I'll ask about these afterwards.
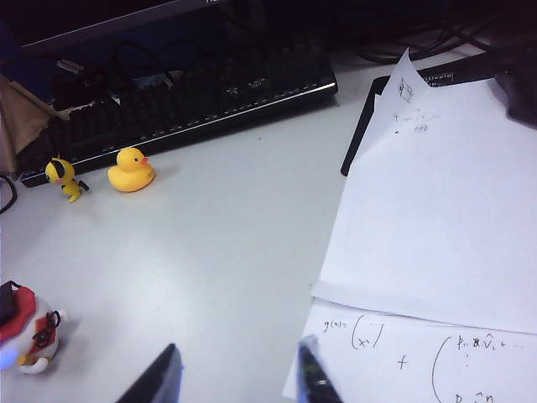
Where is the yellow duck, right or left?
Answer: left
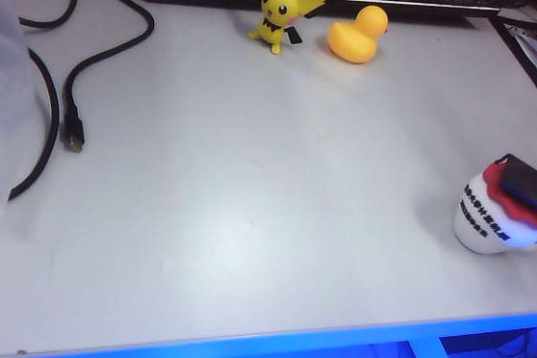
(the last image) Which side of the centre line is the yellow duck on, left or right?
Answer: right
